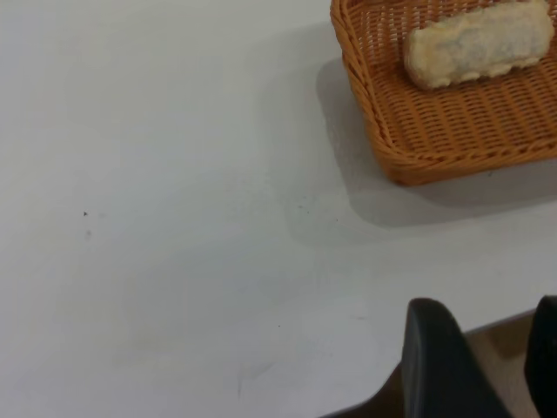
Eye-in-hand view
Question: How far from the camera would you say the spot at pixel column 35, row 18 is?
(A) 176 mm (B) 595 mm (C) 323 mm
Answer: (B)

Question: Tell me the distance from the viewpoint to the spot at pixel column 526, row 97.
(A) 513 mm (B) 1045 mm
Answer: (A)

Question: How much distance separates the camera from the spot at pixel column 395, row 298?
(A) 94 mm (B) 265 mm (C) 446 mm (D) 158 mm
Answer: (C)

Question: Tell me the distance between the camera and the spot at pixel column 181, row 230.
(A) 476 mm (B) 954 mm
Answer: (A)

Question: Range to the spot at pixel column 345, row 282?
(A) 453 mm (B) 858 mm (C) 3087 mm (D) 1628 mm
Answer: (A)

Question: Tell me the distance between the camera and the spot at pixel column 81, row 233.
(A) 119 mm (B) 189 mm (C) 300 mm (D) 476 mm
Answer: (D)

